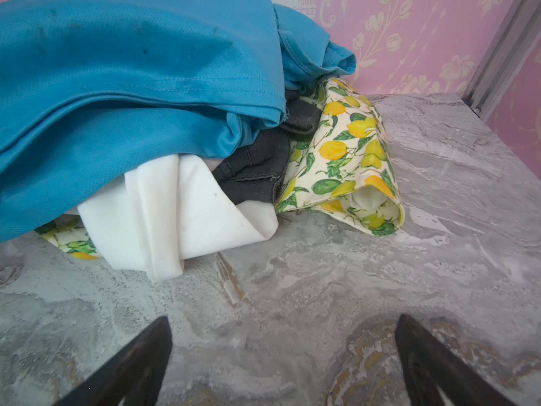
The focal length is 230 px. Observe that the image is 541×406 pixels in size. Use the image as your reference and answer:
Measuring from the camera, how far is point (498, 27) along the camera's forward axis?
1.029 feet

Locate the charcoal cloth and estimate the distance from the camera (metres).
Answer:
[257, 158], 0.229 metres

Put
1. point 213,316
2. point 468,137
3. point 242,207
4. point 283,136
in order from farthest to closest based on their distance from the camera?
point 468,137 → point 283,136 → point 242,207 → point 213,316

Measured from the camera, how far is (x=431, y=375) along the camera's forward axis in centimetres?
7.1

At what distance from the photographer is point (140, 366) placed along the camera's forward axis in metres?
0.078

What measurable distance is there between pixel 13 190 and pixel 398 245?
0.901 feet

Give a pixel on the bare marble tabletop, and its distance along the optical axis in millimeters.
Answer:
[411, 281], 176 millimeters

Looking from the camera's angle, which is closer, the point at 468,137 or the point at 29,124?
the point at 29,124

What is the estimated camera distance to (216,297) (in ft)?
0.591

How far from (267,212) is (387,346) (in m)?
0.122

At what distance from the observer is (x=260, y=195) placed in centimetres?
19.8

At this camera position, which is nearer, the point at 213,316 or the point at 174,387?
the point at 174,387

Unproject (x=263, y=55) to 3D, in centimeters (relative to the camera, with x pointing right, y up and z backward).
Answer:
(-0.5, 10.5, -17.2)

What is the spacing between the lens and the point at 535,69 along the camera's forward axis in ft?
0.965

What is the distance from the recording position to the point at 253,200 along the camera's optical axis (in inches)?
7.96

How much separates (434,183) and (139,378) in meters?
0.282

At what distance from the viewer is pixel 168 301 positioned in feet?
0.597

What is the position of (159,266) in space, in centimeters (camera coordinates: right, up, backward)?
(-7.3, -3.9, -15.5)

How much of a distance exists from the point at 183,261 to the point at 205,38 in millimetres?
148
